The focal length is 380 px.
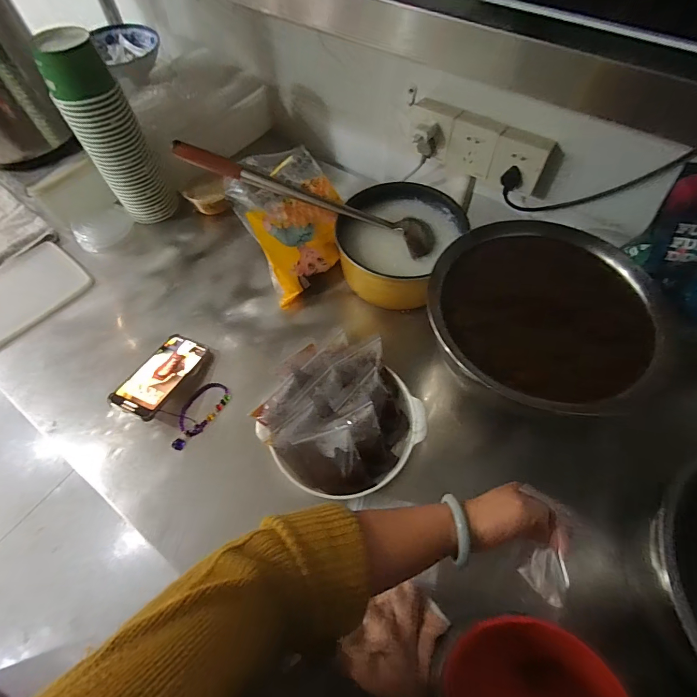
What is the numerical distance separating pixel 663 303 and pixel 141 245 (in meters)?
0.941

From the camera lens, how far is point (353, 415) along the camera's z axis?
545mm

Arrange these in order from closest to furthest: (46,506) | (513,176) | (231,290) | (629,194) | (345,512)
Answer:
1. (345,512)
2. (629,194)
3. (513,176)
4. (231,290)
5. (46,506)

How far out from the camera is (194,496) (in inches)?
21.58

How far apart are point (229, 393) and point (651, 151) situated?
743 millimetres

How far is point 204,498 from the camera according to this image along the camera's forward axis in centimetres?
54.9

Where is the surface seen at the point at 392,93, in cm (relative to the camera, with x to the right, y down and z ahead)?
(8.5, -49.5, 73.5)

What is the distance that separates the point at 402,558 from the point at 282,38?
38.35 inches

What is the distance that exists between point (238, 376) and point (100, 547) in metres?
1.056

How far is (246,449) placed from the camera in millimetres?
582

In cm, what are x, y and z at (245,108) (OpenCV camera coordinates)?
(-24.4, -57.0, 90.0)

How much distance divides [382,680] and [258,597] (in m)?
0.292

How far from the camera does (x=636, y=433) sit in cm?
59.9

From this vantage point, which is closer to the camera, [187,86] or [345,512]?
[345,512]

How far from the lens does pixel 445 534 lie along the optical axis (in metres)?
0.349

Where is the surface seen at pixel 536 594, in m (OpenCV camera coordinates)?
(0.175, 0.229, 0.353)

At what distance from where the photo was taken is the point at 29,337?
27.16 inches

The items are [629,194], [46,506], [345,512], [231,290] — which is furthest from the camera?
[46,506]

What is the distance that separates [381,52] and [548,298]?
545mm

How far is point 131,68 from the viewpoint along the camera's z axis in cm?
86.0

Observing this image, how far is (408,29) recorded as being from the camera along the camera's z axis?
2.177 feet

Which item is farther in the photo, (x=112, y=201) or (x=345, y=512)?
(x=112, y=201)

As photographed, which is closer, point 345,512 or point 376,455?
point 345,512
